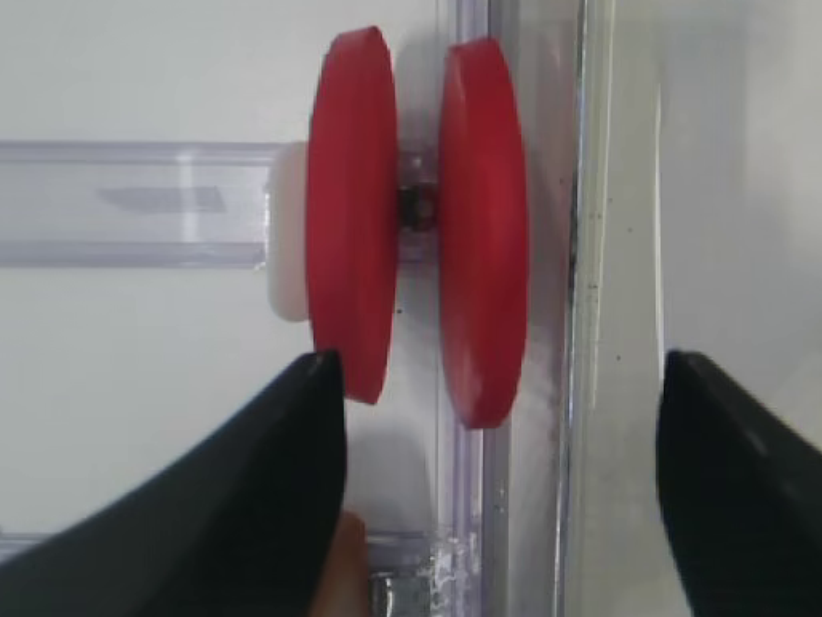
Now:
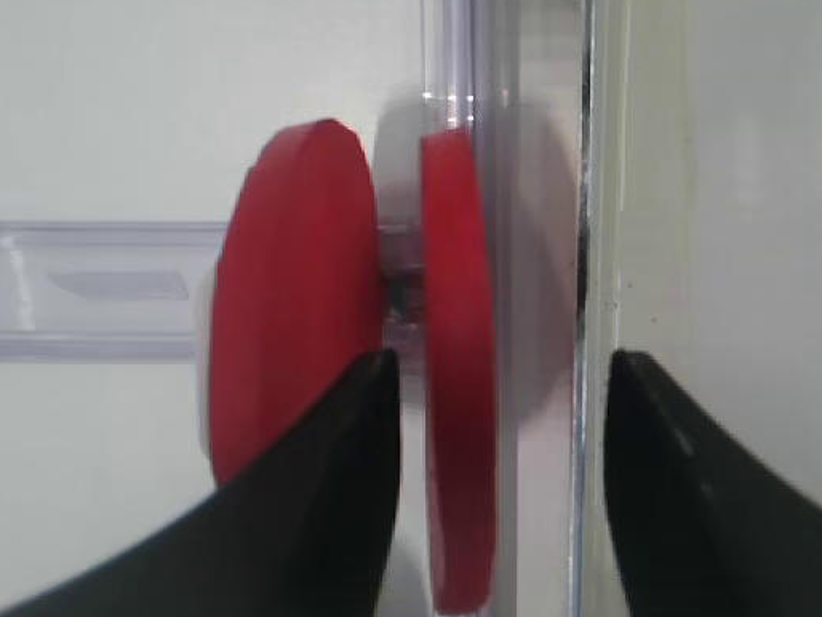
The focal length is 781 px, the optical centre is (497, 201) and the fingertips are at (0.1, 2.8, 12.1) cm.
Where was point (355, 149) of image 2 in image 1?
[388, 65]
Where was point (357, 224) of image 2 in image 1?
[387, 137]
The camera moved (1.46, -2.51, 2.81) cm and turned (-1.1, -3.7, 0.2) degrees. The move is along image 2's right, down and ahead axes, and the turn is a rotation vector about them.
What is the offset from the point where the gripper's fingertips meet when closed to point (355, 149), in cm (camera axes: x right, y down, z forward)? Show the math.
In image 1: (388, 65)
Lens distortion: small
Without the rotation = (388, 65) rotated by (1.1, 3.7, -0.2) degrees = (438, 51)
Shift in y = 51 - 149 = -98 px
Pixels from centre = 51 - 201 = -150 px
Depth = (focal length * move down - pixels from centre * move ahead) / shift = (781 * (-2.51) - (-150) * 2.81) / (-98) = (-1960.31 - (-421.5)) / (-98) = -1538.81 / (-98) = 15.7 cm
Right of the camera = (x - centre x) * depth / focal length = (355 - 497) * 15.7 / 781 = -2.9 cm
Down from the camera = (y - centre y) * depth / focal length = (149 - 201) * 15.7 / 781 = -1.0 cm
Offset = (right, down, depth) - fingertips = (-2.9, -1.0, 15.7) - (0.1, 2.8, 12.1) = (-3.0, -3.8, 3.6) cm
Would closing now pinch that exact spot? no
